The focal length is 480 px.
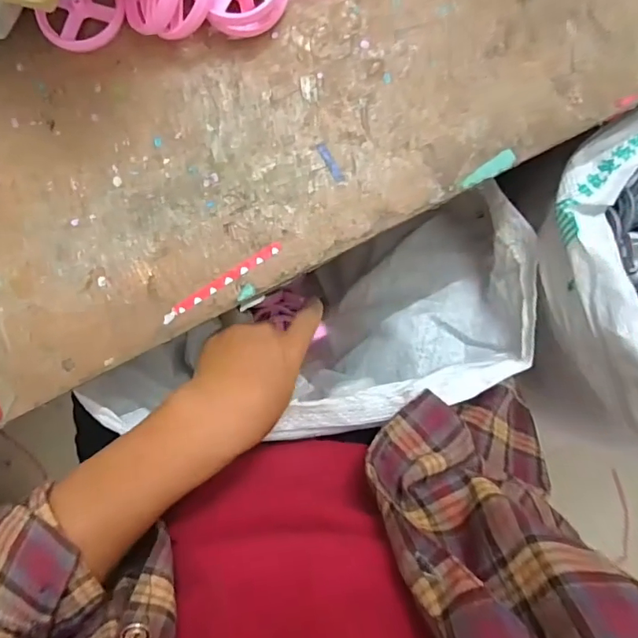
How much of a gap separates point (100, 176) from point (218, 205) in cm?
8.8

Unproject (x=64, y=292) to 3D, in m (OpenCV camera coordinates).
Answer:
(-0.180, -0.020, 0.310)

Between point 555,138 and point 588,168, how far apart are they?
70 mm

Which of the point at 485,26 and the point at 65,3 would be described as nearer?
the point at 65,3

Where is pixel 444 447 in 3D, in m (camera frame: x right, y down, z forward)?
(0.083, 0.089, 0.383)

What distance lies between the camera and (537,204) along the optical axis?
43.7 cm

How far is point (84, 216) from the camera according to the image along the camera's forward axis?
31.1 cm

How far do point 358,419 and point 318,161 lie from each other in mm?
198

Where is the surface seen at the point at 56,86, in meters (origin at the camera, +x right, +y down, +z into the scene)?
(-0.192, -0.171, 0.307)

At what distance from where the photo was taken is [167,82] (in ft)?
1.046

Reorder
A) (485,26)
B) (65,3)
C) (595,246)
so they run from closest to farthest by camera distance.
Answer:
(65,3) < (485,26) < (595,246)

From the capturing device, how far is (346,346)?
0.556 metres

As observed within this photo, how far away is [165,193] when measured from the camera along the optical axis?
319mm

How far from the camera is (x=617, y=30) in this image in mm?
364

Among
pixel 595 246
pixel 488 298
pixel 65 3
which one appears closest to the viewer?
pixel 65 3

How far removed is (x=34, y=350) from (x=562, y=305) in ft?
1.345

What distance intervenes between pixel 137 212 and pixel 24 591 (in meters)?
0.233

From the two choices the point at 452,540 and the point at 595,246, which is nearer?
the point at 452,540

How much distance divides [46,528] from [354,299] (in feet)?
1.213

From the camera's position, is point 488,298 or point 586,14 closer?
point 586,14

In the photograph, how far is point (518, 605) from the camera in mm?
264

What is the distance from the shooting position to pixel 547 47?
0.357m

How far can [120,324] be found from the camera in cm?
31.6
